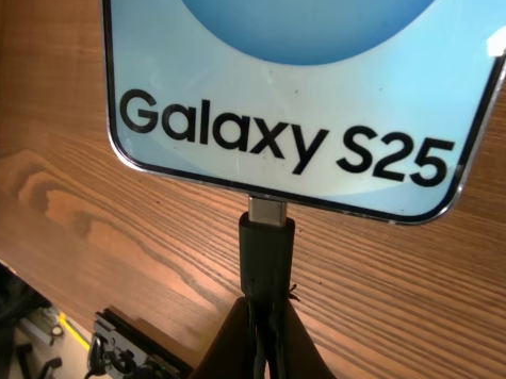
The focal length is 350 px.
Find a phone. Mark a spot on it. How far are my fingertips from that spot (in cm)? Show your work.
Where the fingertips would meet: at (263, 313), depth ≈ 9.5 cm
Phone: at (308, 100), depth ≈ 6.0 cm
Ahead = object depth − fingertip depth = 6.0 − 9.5 = -3.5 cm
Right of the fingertips ≈ 0.8 cm
Down from the fingertips ≈ -5.0 cm
Total distance = √(ahead² + right² + down²) = √((-3.5)² + 0.8² + (-5.0)²) = 6.2 cm
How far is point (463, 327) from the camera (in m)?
0.27
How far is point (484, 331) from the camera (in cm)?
26.6
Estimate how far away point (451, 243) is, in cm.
27.5
